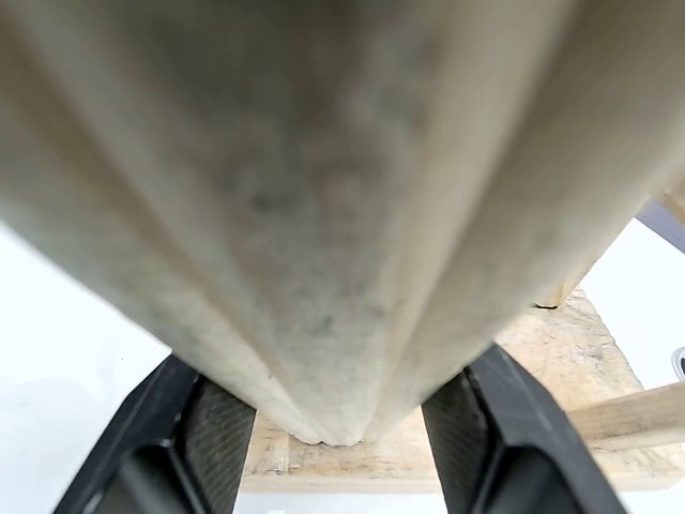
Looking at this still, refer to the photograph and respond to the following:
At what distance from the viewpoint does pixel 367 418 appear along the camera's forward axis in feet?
0.254

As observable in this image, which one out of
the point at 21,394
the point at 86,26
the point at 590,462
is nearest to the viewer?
the point at 86,26

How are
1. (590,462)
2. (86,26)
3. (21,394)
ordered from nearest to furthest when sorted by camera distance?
1. (86,26)
2. (590,462)
3. (21,394)

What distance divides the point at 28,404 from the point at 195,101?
0.696 feet

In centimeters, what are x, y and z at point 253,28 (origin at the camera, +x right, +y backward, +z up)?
(-0.7, -2.8, 2.1)

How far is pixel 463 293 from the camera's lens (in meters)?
0.050

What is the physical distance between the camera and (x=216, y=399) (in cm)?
6.5

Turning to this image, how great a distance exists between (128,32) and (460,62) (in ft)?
0.099

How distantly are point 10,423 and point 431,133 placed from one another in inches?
9.02

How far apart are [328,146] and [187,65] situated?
1.5cm

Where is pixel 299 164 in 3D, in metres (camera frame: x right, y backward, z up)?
(-0.004, -0.034, 0.012)

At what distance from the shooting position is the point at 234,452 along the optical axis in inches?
2.87

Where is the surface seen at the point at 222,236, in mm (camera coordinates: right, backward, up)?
(-15, -40, 5)

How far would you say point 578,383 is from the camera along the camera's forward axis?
16.3 centimetres

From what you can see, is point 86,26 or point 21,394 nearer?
point 86,26

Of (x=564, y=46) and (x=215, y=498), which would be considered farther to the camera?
(x=215, y=498)

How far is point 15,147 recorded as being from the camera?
0.107ft

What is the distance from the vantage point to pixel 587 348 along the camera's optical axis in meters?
0.180

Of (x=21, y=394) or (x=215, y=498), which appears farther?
(x=21, y=394)

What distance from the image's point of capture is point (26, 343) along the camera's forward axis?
183mm

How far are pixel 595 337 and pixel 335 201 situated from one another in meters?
0.217

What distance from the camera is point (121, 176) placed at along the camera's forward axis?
0.119ft

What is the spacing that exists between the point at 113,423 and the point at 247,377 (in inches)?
1.01
